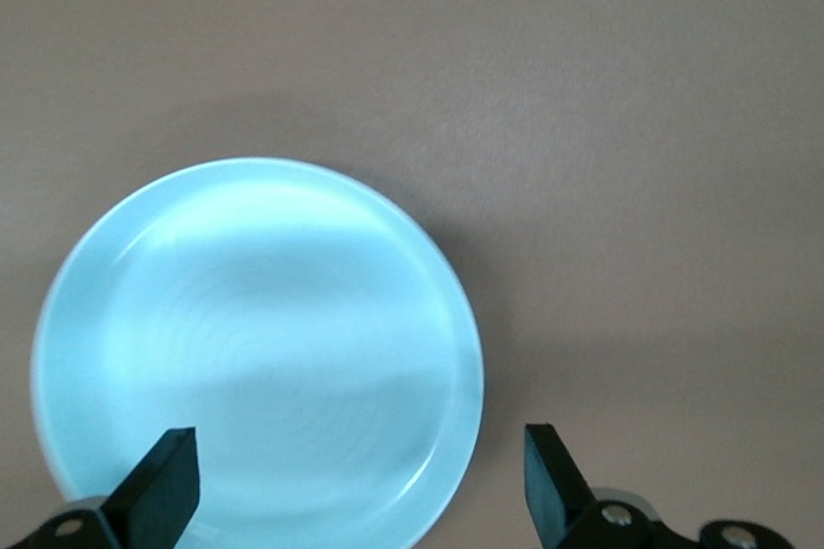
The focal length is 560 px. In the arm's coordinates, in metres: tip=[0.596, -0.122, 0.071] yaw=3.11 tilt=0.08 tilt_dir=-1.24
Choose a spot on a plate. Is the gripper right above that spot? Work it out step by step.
Plate: pixel (255, 303)
Going straight down, the gripper lands at: (376, 364)
Gap right in the image ≈ -0.053 m
Gap up in the image ≈ 0.027 m
Image right, in the arm's axes = (cos(yaw), sin(yaw)) = (cos(3.11), sin(3.11)) = (-1.000, 0.032)
Image up, in the arm's axes = (-sin(yaw), cos(yaw)) = (-0.032, -1.000)
Move = gap right × image right + gap up × image up = -0.053 × (-1.000, 0.032) + 0.027 × (-0.032, -1.000) = (0.052, -0.029) m
New position = tip + move = (0.596, -0.122) + (0.052, -0.029) = (0.648, -0.151) m
Distance to move = √(0.052² + (-0.029)²) = 0.060 m
Lined up (within 0.02 m)? 0.060 ≥ 0.02, so no
